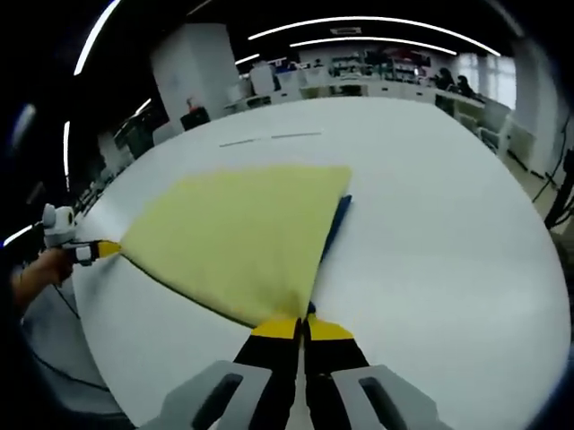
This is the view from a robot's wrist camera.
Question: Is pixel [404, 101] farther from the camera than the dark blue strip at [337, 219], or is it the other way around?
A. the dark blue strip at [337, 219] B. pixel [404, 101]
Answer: B.

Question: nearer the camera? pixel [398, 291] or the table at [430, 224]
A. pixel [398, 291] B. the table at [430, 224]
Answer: A.

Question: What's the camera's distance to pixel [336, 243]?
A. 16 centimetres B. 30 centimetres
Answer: A.

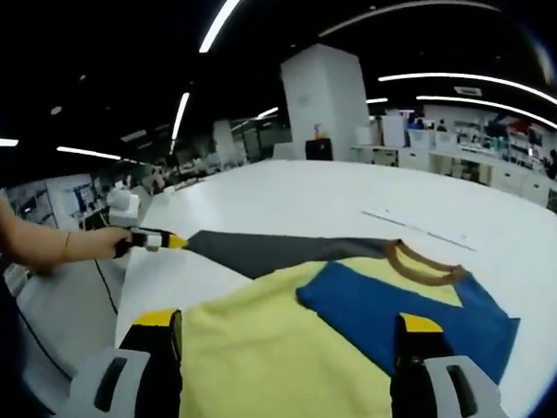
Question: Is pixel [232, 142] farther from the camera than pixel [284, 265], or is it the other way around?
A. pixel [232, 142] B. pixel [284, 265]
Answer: A.

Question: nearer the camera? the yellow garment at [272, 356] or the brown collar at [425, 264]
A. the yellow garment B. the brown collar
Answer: A.

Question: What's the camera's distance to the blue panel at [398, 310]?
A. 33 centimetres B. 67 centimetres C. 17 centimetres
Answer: C.

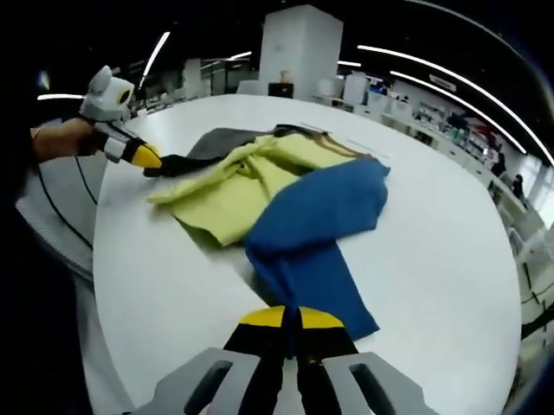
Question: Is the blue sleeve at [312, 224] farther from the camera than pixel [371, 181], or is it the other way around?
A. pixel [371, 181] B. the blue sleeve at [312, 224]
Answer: A.

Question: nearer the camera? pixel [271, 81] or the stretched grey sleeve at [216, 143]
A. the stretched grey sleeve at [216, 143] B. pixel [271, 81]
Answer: A.

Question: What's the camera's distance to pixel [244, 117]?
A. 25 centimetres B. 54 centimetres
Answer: B.

